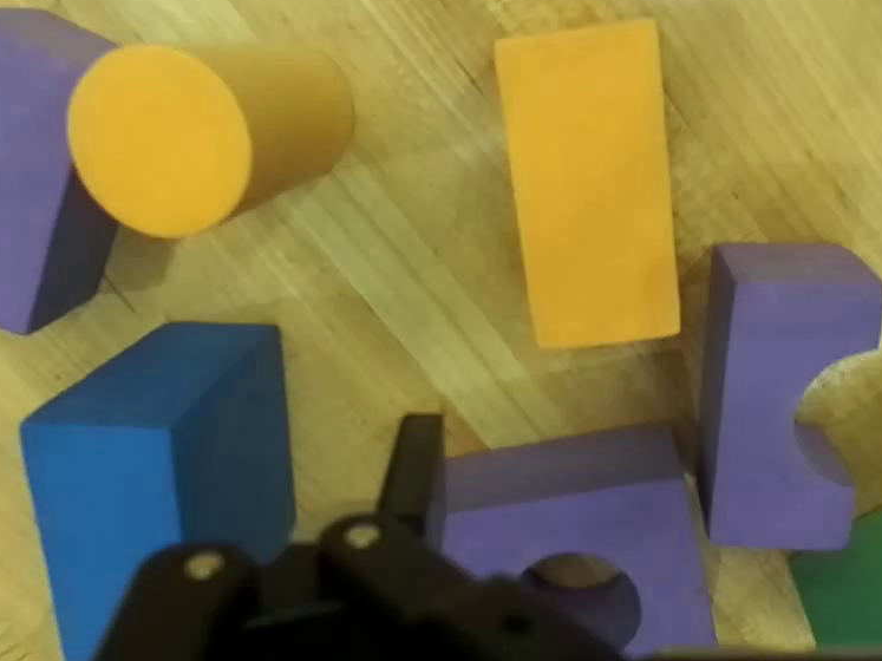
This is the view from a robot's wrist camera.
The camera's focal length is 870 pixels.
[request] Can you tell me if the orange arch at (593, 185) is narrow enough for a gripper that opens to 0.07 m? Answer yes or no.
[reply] Yes
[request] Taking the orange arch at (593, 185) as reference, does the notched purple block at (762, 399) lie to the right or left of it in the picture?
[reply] Right
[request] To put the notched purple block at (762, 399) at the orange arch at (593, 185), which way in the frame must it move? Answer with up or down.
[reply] Up
